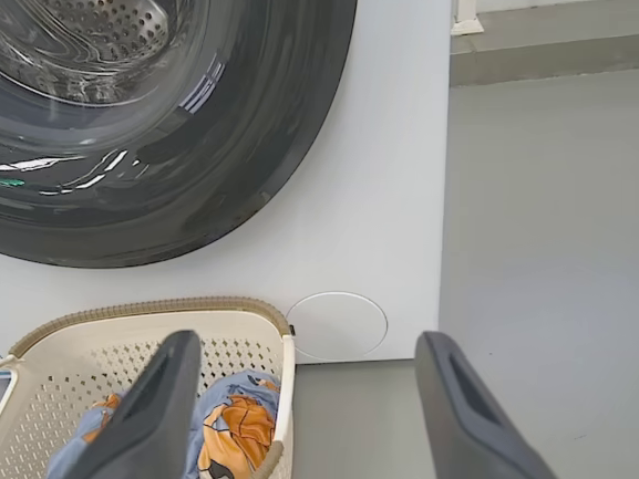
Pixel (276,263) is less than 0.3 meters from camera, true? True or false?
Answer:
false
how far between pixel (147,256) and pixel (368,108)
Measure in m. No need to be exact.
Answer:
around 0.21 meters
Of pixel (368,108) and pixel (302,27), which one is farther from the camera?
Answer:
pixel (368,108)
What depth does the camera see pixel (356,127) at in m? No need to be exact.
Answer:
around 0.42 meters
